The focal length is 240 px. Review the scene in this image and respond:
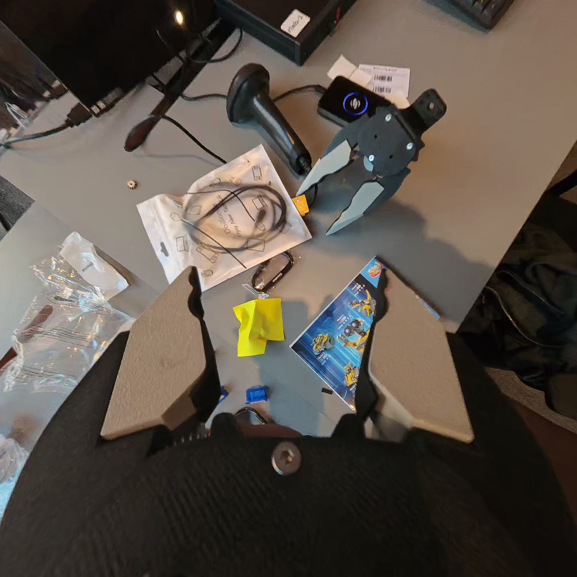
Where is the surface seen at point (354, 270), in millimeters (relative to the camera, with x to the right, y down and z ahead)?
(101, -28, 371)

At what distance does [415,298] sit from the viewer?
101mm

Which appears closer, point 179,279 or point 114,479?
point 114,479

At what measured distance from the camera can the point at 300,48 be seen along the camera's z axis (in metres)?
0.39

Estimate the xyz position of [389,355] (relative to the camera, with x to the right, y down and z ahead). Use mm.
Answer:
(32, 21, 77)

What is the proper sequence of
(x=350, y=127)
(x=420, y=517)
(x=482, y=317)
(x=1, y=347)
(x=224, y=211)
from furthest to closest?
(x=482, y=317) → (x=1, y=347) → (x=224, y=211) → (x=350, y=127) → (x=420, y=517)

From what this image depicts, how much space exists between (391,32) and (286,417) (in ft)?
2.26

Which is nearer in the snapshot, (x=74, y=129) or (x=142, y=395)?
(x=142, y=395)

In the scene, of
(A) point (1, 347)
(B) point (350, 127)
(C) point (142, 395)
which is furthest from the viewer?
(A) point (1, 347)

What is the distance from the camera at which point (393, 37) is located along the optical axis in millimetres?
418

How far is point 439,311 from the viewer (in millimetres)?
360

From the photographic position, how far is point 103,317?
428 millimetres

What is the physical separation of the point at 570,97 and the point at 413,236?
1.162 ft

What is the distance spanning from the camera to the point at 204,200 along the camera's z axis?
14.25 inches

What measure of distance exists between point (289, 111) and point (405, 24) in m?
0.26

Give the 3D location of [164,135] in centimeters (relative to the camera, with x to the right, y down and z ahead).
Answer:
(-20.5, -25.5, 40.7)

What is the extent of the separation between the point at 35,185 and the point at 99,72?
207 millimetres

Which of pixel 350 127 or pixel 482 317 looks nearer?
pixel 350 127

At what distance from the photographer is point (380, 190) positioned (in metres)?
0.31

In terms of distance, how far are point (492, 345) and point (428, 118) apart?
609mm

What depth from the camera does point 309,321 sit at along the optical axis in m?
0.36

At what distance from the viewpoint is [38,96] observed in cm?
126.5

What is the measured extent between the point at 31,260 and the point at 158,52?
1.447 ft
